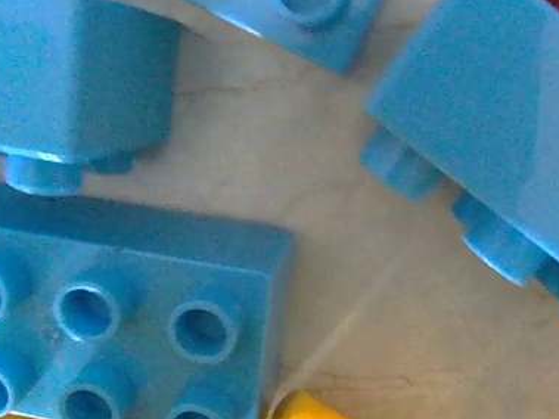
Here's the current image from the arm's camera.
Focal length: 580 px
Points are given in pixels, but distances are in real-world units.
Calculate the distance from the spot at x=269, y=148 to the spot at x=204, y=309.
Approx. 3.1cm

How far from the spot at x=202, y=331 is the spot at x=174, y=208?
Approx. 2.6cm

camera to the spot at x=16, y=232 distance pls
Approx. 8.3cm

Report the depth value at the spot at x=288, y=343.
Approx. 10.2cm

Estimate depth: the spot at x=202, y=331.
Approx. 8.3cm

Estimate how far from the lens the spot at x=204, y=309 is.
Approx. 7.8cm

Tell me how far into the scene the spot at x=174, y=208 sits, measured from the camera.
Approx. 10.1cm

Let me know whether the spot at x=269, y=148 is farther from the camera than 4.6cm. True or false?
True

